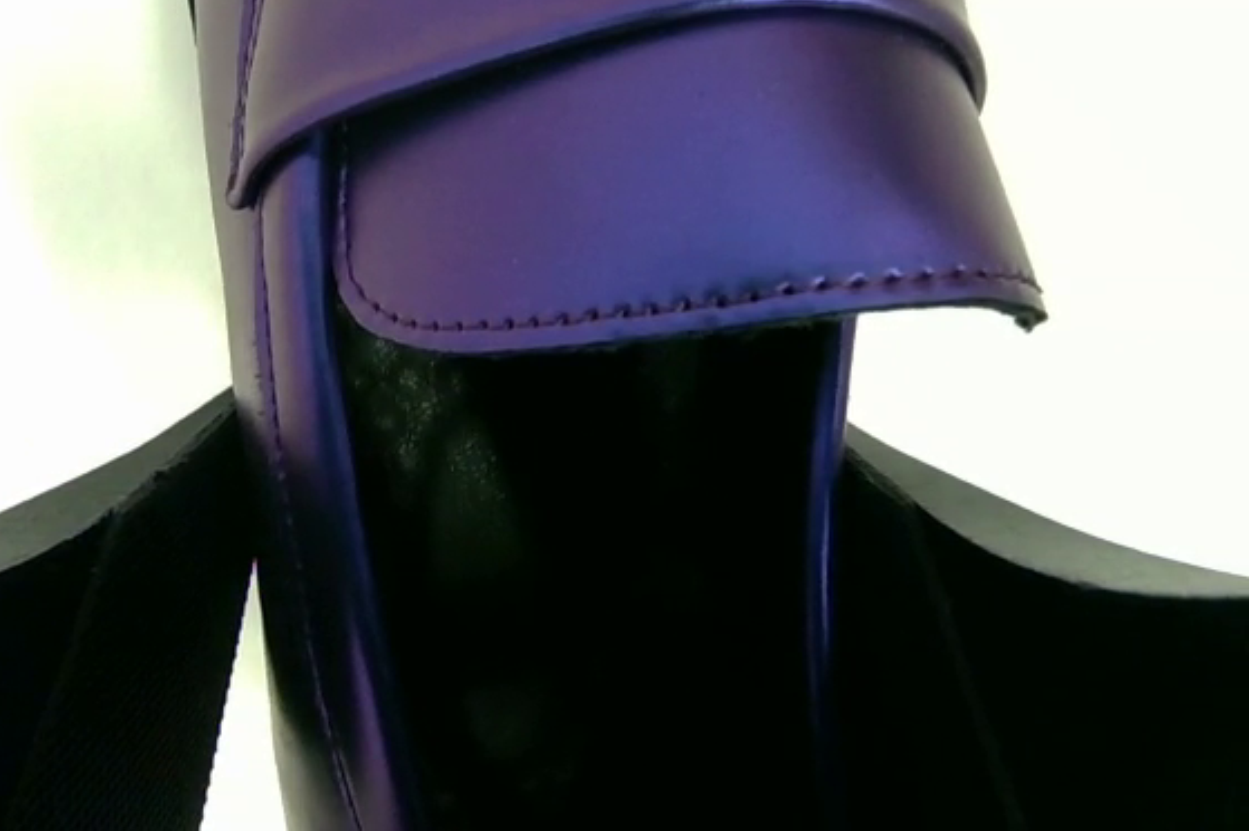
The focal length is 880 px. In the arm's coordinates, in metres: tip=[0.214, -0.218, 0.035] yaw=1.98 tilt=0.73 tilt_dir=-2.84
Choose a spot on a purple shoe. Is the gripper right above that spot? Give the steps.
Purple shoe: at (595, 72)
Spot straight below the gripper: (506, 374)
Error right in the image ≈ 0.002 m
Error up in the image ≈ 0.048 m
Image right, in the arm's axes = (cos(yaw), sin(yaw)) = (cos(1.98), sin(1.98)) = (-0.398, 0.917)
Image up, in the arm's axes = (-sin(yaw), cos(yaw)) = (-0.917, -0.398)
Move = error right * image right + error up * image up = 0.002 * (-0.398, 0.917) + 0.048 * (-0.917, -0.398) = (-0.045, -0.017) m
Goal = tip + move = (0.214, -0.218) + (-0.045, -0.017) = (0.169, -0.235) m
Length of the move = sqrt((-0.045)^2 + (-0.017)^2) = 0.048 m
Lined up (within 0.02 m)? 0.048 >= 0.02, so no
